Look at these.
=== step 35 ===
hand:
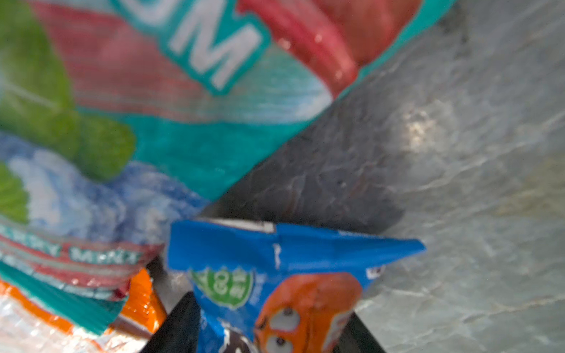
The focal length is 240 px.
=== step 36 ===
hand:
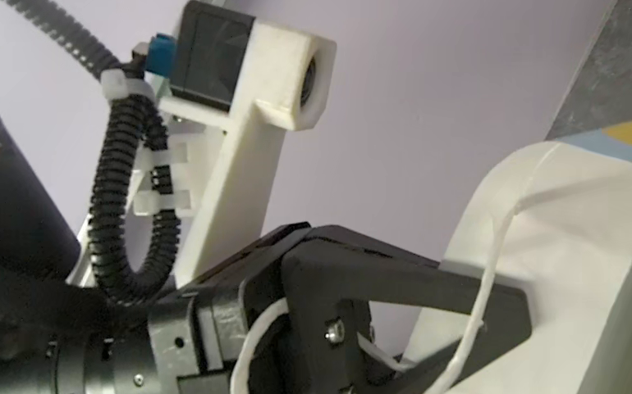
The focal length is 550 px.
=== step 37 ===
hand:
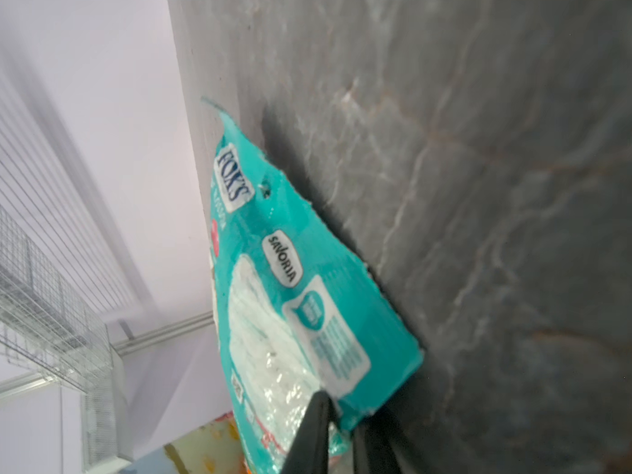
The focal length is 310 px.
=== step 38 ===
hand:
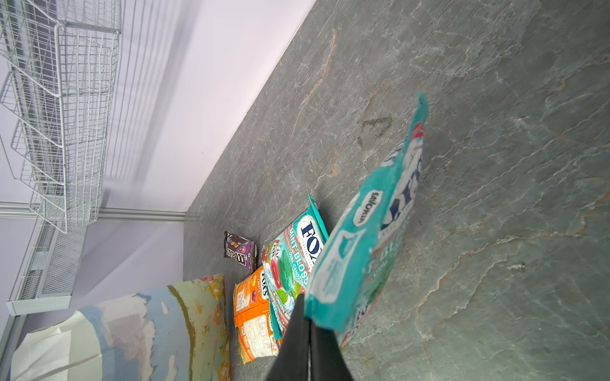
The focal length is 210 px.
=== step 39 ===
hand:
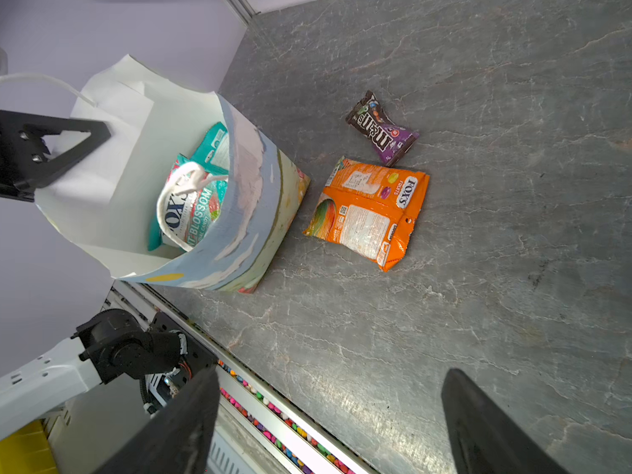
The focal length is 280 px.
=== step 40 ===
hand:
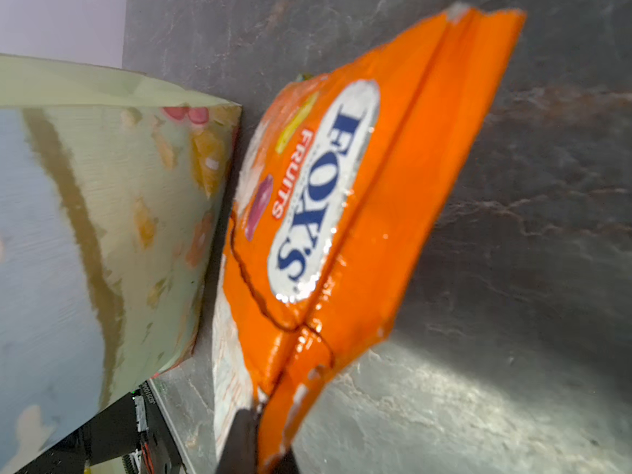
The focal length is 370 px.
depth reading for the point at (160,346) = 20.9 centimeters
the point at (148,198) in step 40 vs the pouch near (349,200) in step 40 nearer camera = the pouch near (349,200) in step 40
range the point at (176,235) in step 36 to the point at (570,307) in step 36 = 13.9 centimeters
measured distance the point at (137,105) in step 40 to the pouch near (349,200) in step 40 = 14.7 centimeters
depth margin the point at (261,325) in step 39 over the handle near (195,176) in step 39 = 10.7 centimeters
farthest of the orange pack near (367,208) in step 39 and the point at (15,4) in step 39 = the point at (15,4) in step 39
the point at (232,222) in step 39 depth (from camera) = 29.8 centimeters
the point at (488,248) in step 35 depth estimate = 7.7 centimeters
